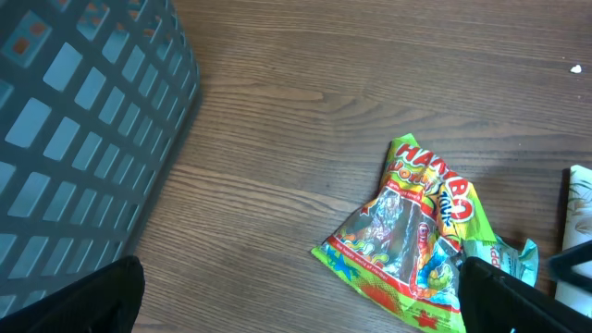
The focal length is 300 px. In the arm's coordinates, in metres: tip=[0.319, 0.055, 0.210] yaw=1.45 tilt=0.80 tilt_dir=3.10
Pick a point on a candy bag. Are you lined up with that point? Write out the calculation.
Candy bag: at (391, 251)
Spot straight below the gripper: (313, 273)
Offset right in the picture ≈ 0.071 m
Offset up in the picture ≈ 0.020 m
Picture right, in the arm's axes = (cos(yaw), sin(yaw)) = (cos(1.45), sin(1.45)) = (0.121, 0.993)
Picture up, in the arm's axes = (-sin(yaw), cos(yaw)) = (-0.993, 0.121)
Move = offset right * picture right + offset up * picture up = 0.071 * (0.121, 0.993) + 0.020 * (-0.993, 0.121) = (-0.011, 0.073) m
Goal = tip + move = (0.319, 0.055) + (-0.011, 0.073) = (0.308, 0.128) m
Distance to move = sqrt((-0.011)^2 + 0.073^2) = 0.074 m
Lined up (within 0.02 m)? 0.074 >= 0.02, so no
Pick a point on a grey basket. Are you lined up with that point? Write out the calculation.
Grey basket: at (99, 72)
Spot straight below the gripper: (313, 273)
Offset right in the picture ≈ -0.136 m
Offset up in the picture ≈ 0.123 m
Picture right, in the arm's axes = (cos(yaw), sin(yaw)) = (cos(1.45), sin(1.45)) = (0.121, 0.993)
Picture up, in the arm's axes = (-sin(yaw), cos(yaw)) = (-0.993, 0.121)
Move = offset right * picture right + offset up * picture up = -0.136 * (0.121, 0.993) + 0.123 * (-0.993, 0.121) = (-0.139, -0.120) m
Goal = tip + move = (0.319, 0.055) + (-0.139, -0.120) = (0.180, -0.065) m
Distance to move = sqrt((-0.139)^2 + (-0.120)^2) = 0.184 m
Lined up (within 0.02 m)? 0.184 >= 0.02, so no
